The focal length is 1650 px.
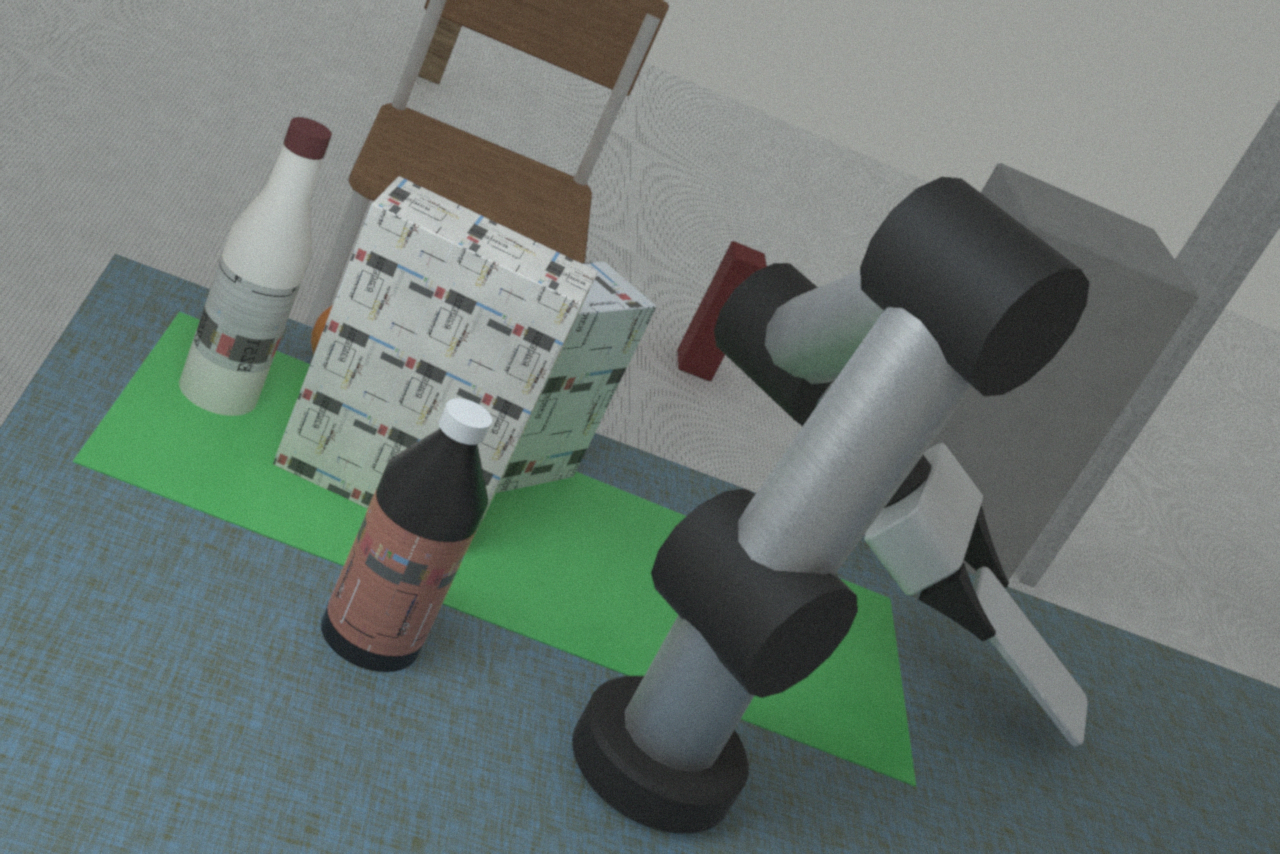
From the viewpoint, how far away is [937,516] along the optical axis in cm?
125.4

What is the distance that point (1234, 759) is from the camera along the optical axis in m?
1.45

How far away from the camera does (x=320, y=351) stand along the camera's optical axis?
1.17 meters

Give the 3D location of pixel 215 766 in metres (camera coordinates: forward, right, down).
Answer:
(0.950, -0.245, 0.196)

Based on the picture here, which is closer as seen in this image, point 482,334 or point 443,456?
point 443,456

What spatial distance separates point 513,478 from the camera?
51.62 inches

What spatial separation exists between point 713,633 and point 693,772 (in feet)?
0.39

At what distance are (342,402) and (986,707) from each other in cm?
58.1

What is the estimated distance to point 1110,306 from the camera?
243.7 cm

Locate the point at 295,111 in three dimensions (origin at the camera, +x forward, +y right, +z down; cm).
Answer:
(413.4, -86.4, -79.1)

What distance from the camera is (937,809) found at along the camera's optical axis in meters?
1.21

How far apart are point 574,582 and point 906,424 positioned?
37.9cm

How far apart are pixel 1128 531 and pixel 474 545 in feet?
10.51

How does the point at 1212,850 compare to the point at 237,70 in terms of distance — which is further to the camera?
the point at 237,70

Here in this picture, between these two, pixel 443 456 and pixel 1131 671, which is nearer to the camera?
pixel 443 456

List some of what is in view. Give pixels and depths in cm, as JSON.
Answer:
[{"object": "box", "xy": [429, 340], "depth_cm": 114.9}]

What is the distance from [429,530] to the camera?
1019mm

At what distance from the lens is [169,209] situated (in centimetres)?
344.9
